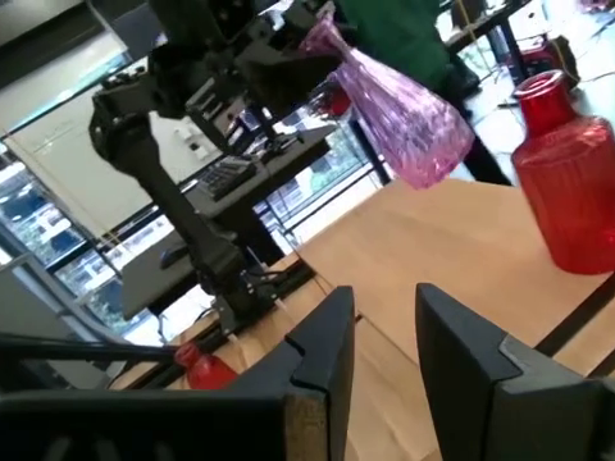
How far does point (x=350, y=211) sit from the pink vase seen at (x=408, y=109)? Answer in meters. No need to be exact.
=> 0.28 meters
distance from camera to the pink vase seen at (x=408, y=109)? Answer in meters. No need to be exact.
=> 0.31 meters
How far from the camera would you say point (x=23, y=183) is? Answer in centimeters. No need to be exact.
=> 306 centimeters
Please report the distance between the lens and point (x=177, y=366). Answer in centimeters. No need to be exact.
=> 80 centimeters
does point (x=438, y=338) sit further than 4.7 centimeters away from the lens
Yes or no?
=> Yes
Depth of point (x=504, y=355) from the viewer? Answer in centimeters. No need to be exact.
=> 6 centimeters
